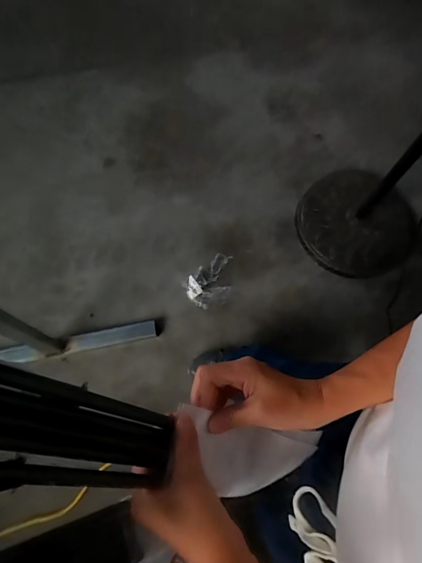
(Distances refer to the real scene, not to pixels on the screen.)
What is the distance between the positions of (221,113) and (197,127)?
130 mm

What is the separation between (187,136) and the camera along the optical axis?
4.865 ft

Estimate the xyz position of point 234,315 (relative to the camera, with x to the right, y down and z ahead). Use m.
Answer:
(0.078, 0.116, 1.275)

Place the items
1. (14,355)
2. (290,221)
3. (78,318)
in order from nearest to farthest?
(14,355)
(78,318)
(290,221)

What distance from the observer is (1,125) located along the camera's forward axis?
4.397 feet

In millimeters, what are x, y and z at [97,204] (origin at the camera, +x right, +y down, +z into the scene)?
(-422, -284, 1408)

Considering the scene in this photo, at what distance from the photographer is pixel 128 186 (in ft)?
4.712

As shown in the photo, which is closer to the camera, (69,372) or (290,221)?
(69,372)

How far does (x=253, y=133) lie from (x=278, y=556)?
1.339 metres

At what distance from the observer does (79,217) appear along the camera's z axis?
1391 millimetres

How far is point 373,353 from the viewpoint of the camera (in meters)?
0.348

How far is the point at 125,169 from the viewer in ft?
4.733

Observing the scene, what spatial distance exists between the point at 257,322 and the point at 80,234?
712 mm

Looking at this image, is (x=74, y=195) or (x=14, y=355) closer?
(x=14, y=355)

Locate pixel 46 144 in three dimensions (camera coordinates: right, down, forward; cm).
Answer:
(-61.9, -51.3, 142.3)

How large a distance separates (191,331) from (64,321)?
433 mm

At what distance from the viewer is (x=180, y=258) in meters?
1.328

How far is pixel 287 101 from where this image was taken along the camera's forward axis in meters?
1.599

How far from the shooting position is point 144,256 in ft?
4.306

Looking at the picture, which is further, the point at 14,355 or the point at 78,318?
the point at 78,318

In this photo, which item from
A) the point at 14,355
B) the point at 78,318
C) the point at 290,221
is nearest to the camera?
the point at 14,355

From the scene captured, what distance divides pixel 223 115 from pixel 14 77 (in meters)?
0.783

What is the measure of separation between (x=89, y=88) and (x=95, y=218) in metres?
0.535
